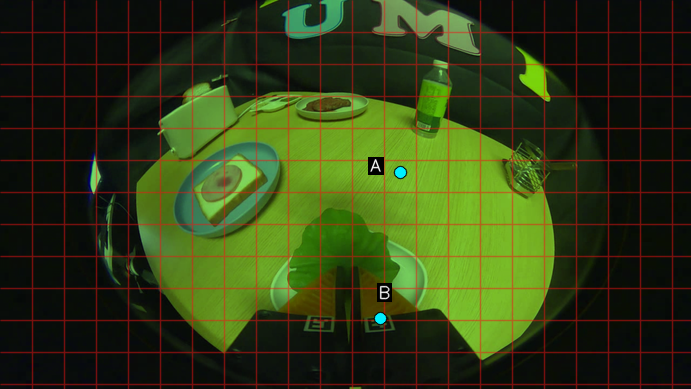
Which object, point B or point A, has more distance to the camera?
point A
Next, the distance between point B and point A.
~25.9cm
